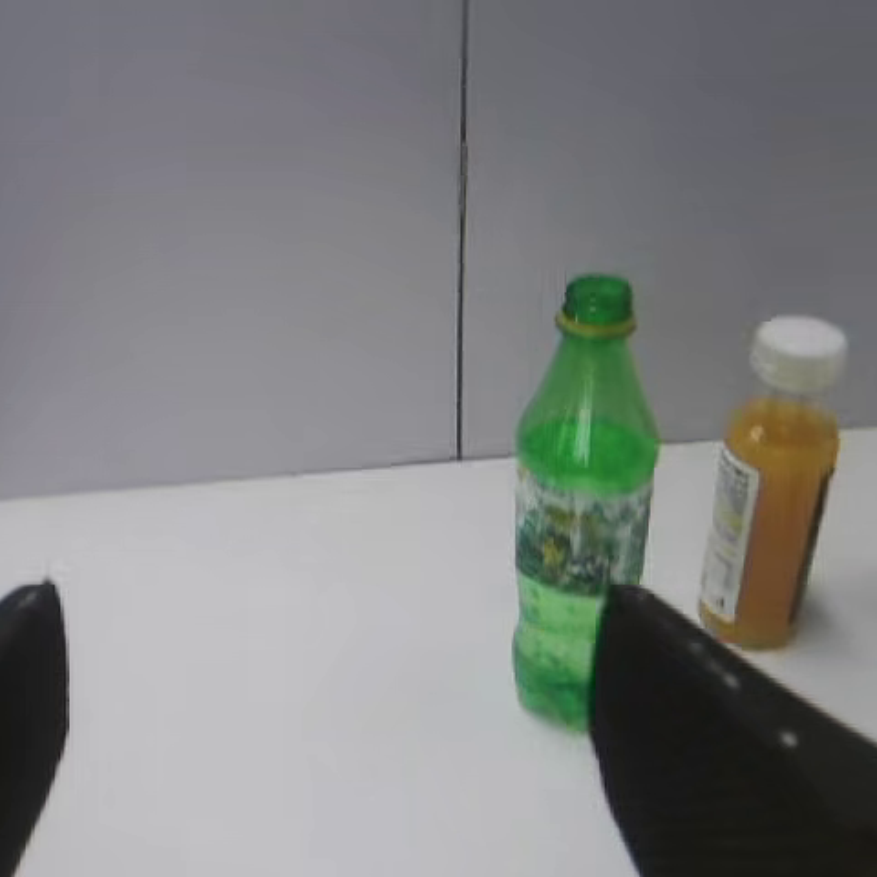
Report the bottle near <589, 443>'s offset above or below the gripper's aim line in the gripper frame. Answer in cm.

The gripper should go 6.9 centimetres down.

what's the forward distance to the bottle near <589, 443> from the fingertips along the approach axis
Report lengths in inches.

9.6 inches or so.

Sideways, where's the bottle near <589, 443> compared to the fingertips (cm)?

About 11.2 centimetres right, I think.

